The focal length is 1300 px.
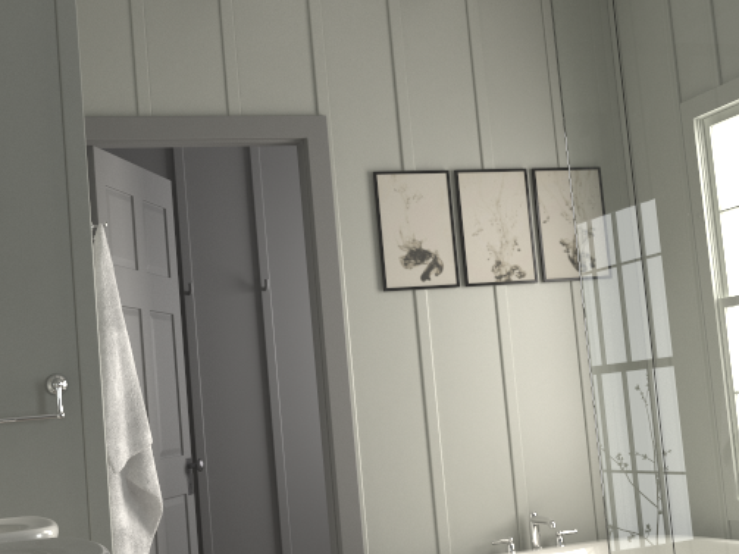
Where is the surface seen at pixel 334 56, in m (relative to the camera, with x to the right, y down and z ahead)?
(-0.13, -0.85, 4.99)

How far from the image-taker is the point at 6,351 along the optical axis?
3474 mm

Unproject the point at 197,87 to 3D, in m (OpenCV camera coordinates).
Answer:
(-0.63, -0.70, 4.80)

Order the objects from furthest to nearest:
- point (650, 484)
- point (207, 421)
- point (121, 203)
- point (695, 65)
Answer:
point (207, 421) → point (121, 203) → point (650, 484) → point (695, 65)

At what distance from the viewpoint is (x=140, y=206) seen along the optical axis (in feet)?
16.7

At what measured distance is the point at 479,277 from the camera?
5.05 metres

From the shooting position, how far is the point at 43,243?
354 centimetres

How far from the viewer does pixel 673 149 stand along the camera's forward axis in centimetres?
288

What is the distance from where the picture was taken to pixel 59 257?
355 centimetres

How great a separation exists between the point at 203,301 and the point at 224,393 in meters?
0.43

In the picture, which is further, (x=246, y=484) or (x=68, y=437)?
(x=246, y=484)

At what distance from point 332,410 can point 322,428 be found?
109mm

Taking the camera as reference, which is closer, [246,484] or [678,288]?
[678,288]

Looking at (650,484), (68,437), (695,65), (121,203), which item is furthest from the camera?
(121,203)

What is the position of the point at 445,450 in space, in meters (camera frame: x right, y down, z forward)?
(0.29, 0.66, 4.94)

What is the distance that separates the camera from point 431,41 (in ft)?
16.8

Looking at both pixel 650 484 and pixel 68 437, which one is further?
pixel 68 437

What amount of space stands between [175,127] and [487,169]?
48.6 inches

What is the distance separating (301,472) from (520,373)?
1460 millimetres

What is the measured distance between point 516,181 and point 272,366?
5.28 ft

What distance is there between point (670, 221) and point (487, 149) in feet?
7.47

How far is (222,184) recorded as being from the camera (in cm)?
614

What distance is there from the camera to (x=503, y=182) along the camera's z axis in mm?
5139
